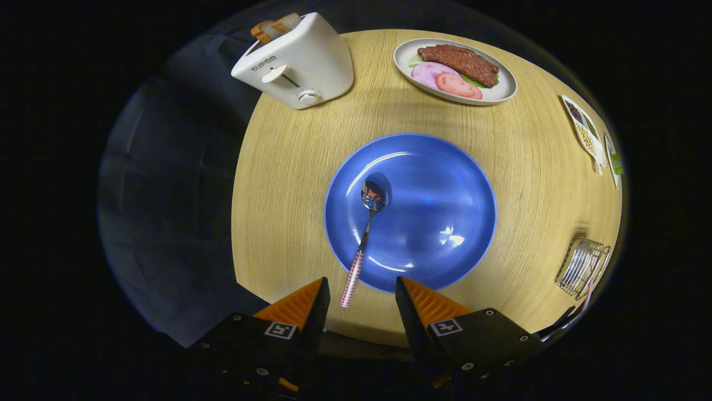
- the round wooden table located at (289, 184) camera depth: 27.4cm
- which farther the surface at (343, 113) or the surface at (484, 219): The surface at (343, 113)
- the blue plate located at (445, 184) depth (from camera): 19.4cm
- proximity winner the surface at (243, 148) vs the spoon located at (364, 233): The spoon located at (364, 233)
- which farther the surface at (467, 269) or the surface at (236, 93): The surface at (236, 93)
